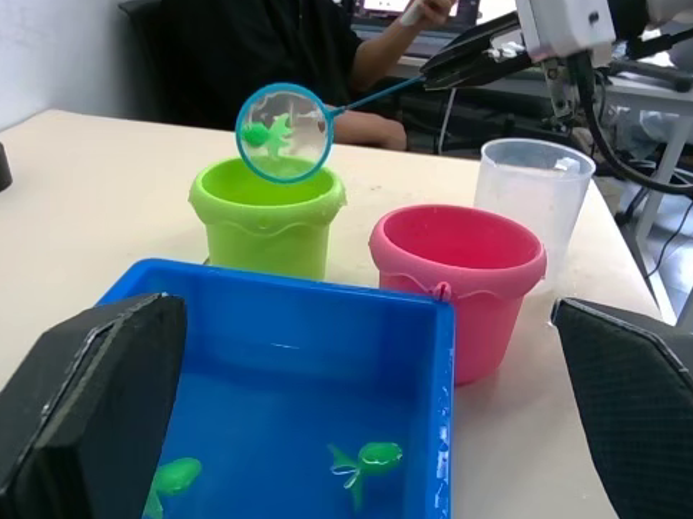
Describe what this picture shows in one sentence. A robot gripper holds a small net with a green toy fish over a green bucket, beside a pink bucket, a clear cup and a blue tray holding more green fish, while a person sits behind the table.
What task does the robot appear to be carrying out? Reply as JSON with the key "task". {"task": "scooping toy fish with a net and moving them into a bucket"}
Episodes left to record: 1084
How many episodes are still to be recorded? There are 1084 episodes left to record.
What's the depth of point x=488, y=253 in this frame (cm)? 40.5 centimeters.
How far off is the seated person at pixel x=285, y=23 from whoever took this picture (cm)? 105.2 centimeters.
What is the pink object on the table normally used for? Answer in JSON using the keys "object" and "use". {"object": "bucket", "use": "holding or carrying things such as water or sand"}
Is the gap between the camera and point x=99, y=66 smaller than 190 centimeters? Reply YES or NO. YES.
